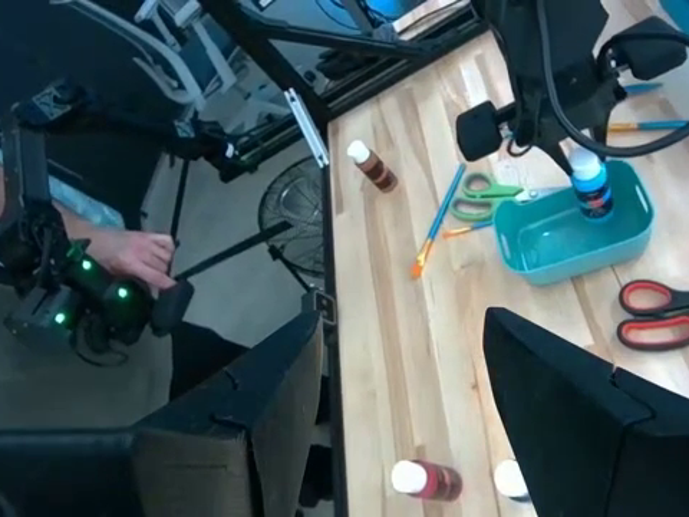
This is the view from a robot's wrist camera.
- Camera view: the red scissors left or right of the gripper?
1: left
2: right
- 2
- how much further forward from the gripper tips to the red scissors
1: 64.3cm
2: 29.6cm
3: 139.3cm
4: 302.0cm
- 2
